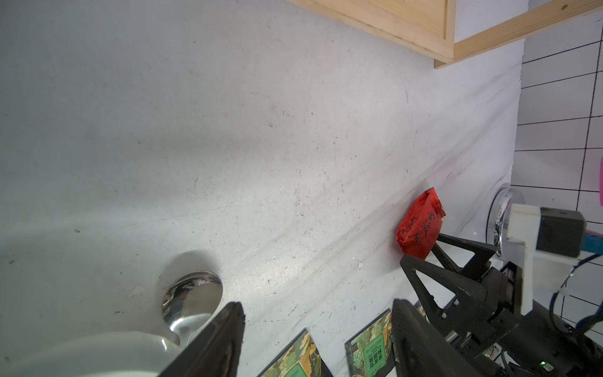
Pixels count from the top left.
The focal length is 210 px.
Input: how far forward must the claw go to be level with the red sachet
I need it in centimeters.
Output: Roughly 14.6 centimeters.
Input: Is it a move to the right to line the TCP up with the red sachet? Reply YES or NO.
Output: YES
